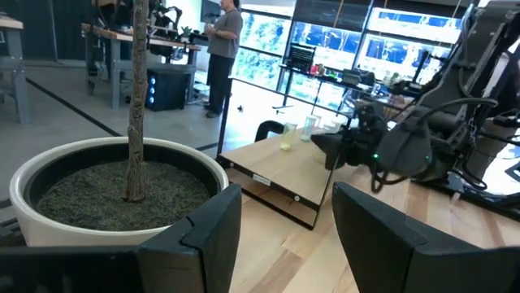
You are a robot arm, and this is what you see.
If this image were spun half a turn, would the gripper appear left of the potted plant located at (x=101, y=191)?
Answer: yes
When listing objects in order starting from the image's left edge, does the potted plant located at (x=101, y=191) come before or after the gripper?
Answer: before
